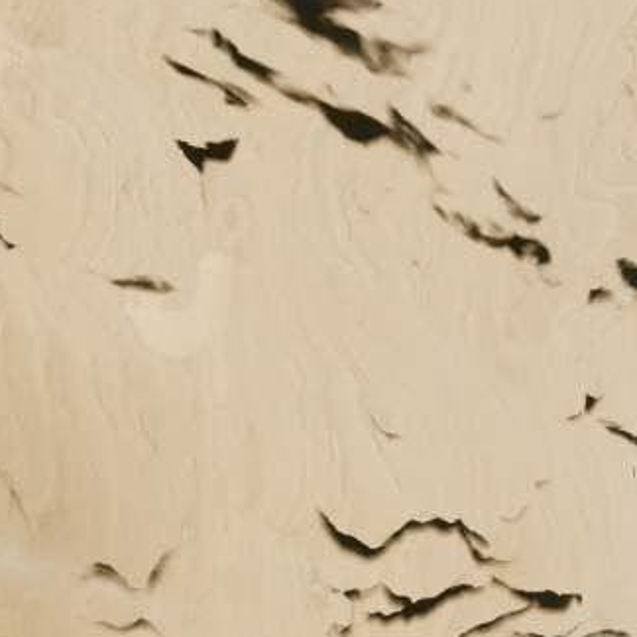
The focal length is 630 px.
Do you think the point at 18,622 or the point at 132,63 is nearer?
the point at 18,622

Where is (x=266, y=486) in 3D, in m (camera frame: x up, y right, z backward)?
(-7.33, -2.07, -27.67)

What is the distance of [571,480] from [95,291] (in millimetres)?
25874

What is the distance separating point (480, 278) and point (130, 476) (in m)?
21.0

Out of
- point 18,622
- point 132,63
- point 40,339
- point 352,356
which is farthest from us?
point 132,63

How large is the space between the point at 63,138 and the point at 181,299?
27.7 ft

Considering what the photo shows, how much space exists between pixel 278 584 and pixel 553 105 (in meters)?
29.7

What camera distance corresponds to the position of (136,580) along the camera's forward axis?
2395cm

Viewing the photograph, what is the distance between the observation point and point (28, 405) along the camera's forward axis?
986 inches

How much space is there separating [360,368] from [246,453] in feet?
22.6

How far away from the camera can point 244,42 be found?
34565 millimetres

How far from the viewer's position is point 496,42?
111ft

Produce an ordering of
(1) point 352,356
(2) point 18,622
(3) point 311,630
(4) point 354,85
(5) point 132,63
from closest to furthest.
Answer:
(2) point 18,622
(3) point 311,630
(1) point 352,356
(4) point 354,85
(5) point 132,63

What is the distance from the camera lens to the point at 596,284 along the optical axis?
3405cm

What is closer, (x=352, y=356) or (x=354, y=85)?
(x=352, y=356)

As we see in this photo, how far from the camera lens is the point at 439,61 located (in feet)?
107

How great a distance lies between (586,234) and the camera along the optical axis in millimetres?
33913

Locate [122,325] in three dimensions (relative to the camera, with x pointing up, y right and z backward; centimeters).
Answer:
(-33, -796, -2776)

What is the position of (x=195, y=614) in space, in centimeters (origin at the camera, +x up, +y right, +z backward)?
(-1172, -467, -2541)

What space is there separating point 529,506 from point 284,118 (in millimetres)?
24922

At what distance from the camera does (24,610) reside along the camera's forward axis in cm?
2372

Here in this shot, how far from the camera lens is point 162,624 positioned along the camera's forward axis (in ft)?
82.4

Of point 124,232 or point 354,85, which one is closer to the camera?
point 124,232
